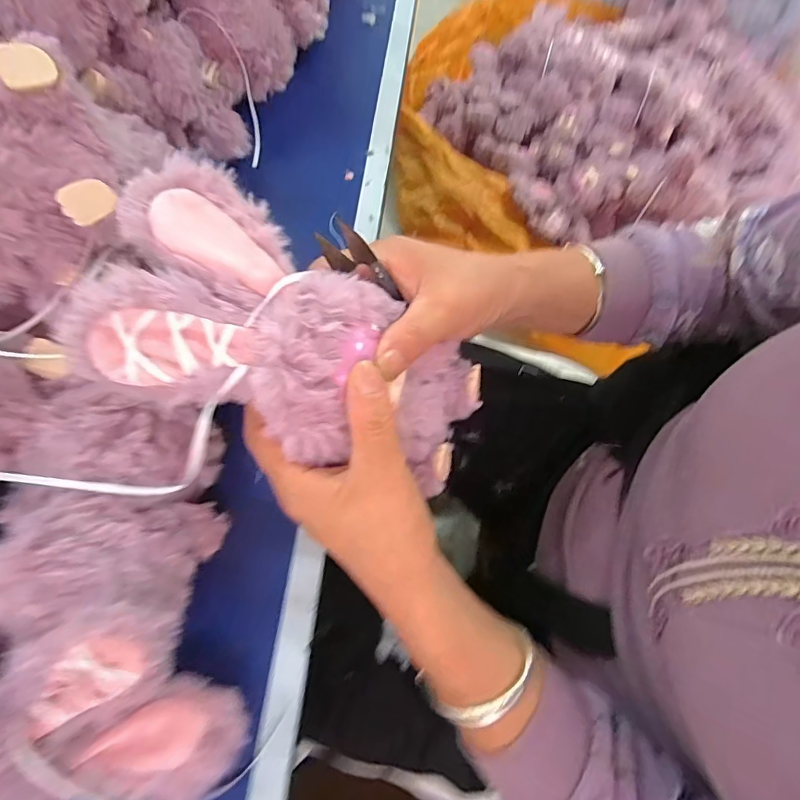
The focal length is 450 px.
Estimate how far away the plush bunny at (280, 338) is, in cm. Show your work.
Edge pixels: (58, 319), (442, 486)
Real size ≈ 23.6 cm
Apparent size = √((442 − 58)² + (486 − 319)²) = 419 px
Distance from the camera = focal length × real size ÷ apparent size = 450 × 23.6 ÷ 419 = 25.3 cm
